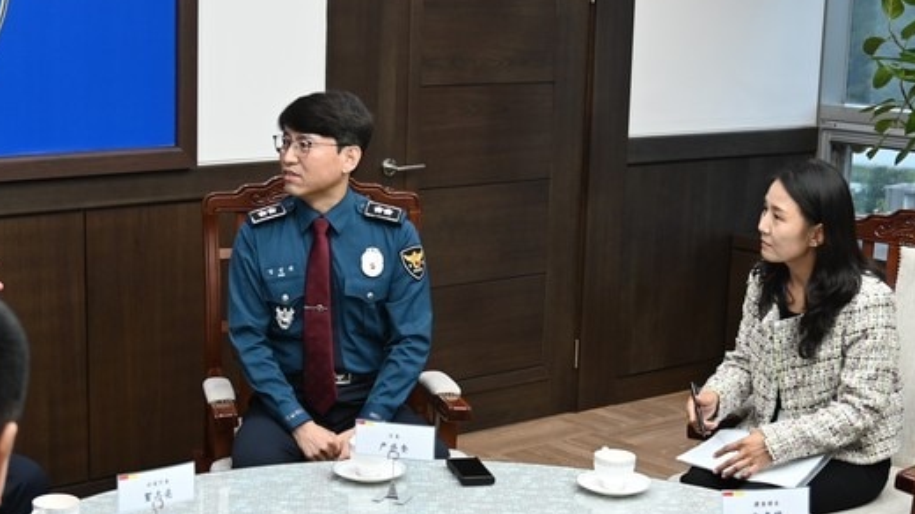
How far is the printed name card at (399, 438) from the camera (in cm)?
324.0
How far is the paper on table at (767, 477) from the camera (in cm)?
358.1
